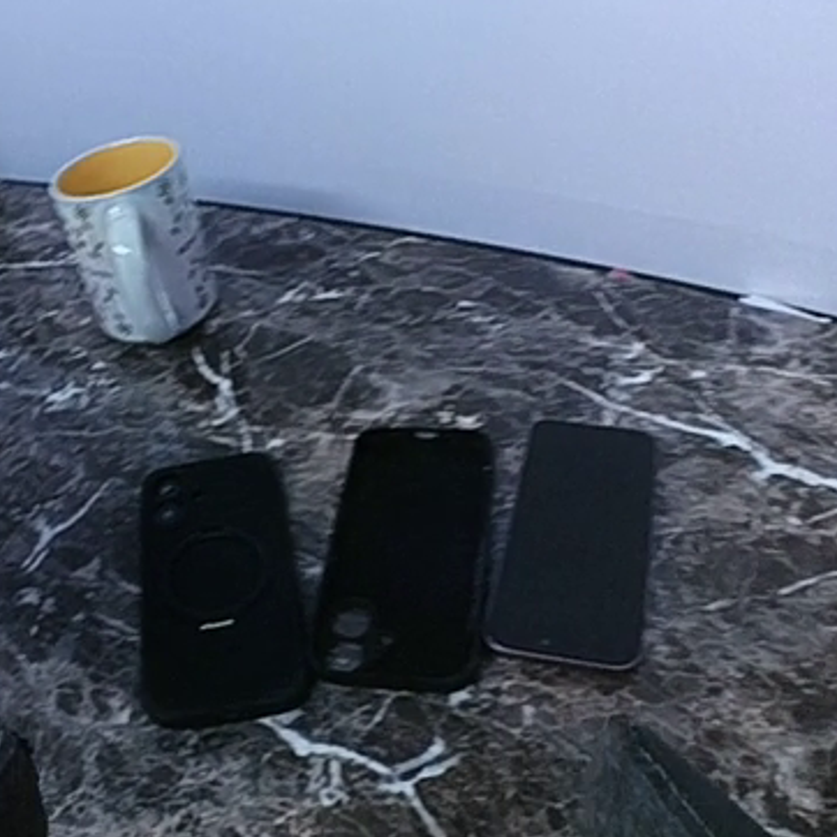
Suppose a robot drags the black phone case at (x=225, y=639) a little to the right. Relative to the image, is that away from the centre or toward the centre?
toward the centre
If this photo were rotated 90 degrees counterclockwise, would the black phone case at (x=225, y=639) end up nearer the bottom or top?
bottom
